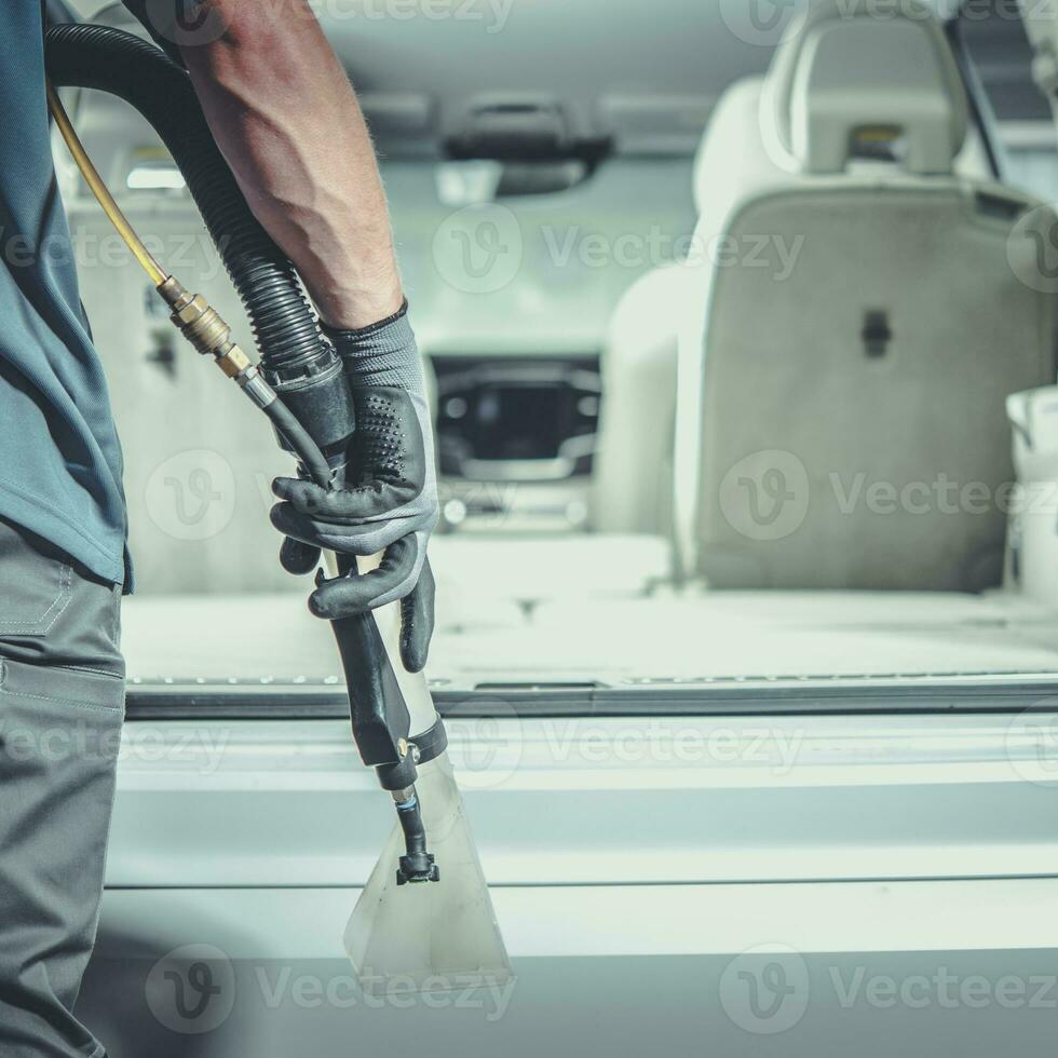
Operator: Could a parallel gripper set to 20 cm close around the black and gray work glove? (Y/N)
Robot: Y
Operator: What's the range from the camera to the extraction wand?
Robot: approx. 96.2 cm
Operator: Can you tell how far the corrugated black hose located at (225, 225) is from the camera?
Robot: approx. 96.5 cm
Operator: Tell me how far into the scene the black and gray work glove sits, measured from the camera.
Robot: approx. 95.2 cm
